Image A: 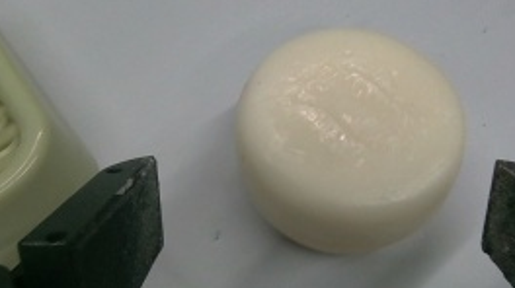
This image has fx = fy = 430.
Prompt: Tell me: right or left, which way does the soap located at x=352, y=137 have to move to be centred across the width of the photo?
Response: Left.

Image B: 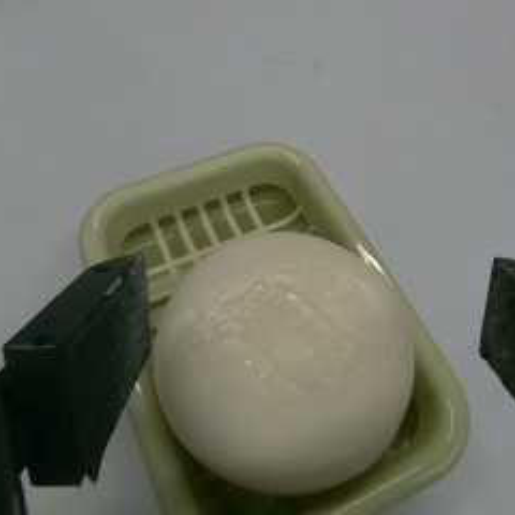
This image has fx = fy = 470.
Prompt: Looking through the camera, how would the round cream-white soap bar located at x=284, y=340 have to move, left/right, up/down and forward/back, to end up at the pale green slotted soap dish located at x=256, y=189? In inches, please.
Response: 0.3 inches to the left, 1.8 inches up, 2.4 inches forward.

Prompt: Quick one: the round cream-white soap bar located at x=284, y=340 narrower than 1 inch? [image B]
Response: No.

